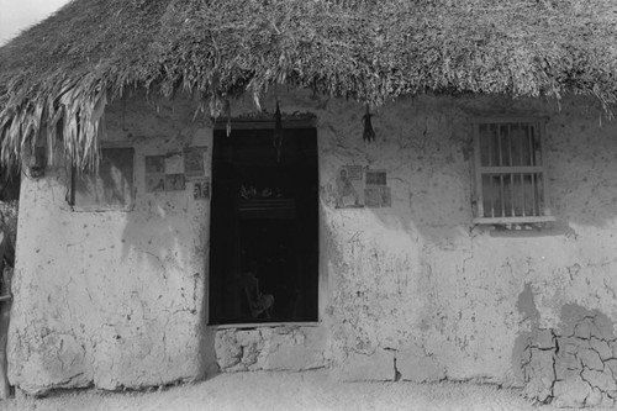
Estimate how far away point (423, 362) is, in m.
4.523
